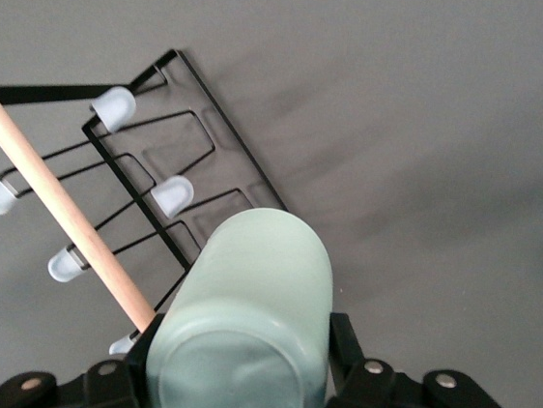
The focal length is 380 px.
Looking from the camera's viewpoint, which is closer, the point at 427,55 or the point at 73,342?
the point at 427,55

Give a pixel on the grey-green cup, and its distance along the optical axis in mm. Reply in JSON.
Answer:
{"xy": [246, 337], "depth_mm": 113}

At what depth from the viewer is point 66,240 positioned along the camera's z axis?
43.0 cm

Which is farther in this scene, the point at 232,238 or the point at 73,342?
the point at 73,342

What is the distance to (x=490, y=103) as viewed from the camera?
32.9 centimetres

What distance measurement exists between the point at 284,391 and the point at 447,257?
31.1cm

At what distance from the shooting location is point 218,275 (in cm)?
13.7

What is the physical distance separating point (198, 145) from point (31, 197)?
212mm

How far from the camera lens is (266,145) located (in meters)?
0.367

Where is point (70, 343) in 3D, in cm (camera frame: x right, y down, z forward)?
(-25.9, 17.9, 47.4)

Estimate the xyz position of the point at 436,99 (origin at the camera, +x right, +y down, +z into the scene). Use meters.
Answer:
(0.147, -0.094, 0.334)

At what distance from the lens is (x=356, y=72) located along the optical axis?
0.336m

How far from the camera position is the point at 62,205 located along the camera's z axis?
8.34 inches

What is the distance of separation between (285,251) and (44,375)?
3.71 inches

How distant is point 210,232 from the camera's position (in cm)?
40.2

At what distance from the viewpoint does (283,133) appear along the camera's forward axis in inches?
14.24

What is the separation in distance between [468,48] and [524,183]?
133 millimetres
